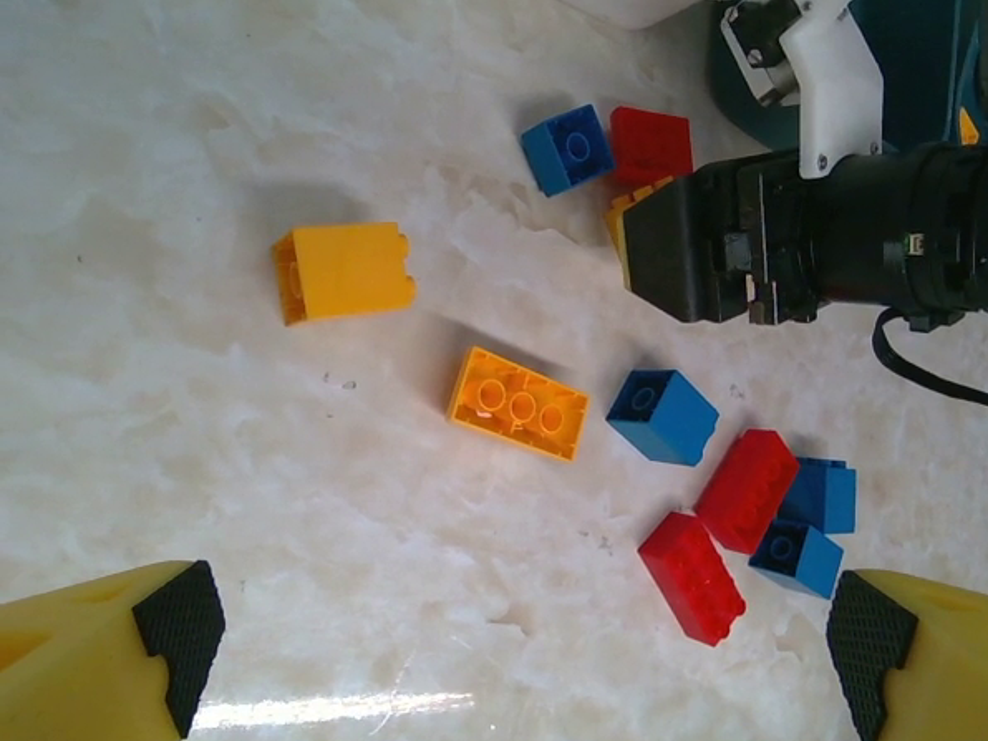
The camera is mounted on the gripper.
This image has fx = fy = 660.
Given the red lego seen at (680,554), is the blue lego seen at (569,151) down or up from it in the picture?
up
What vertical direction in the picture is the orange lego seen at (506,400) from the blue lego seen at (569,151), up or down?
down
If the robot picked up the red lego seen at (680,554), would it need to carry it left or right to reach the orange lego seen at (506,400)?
left
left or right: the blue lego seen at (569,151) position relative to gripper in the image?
right
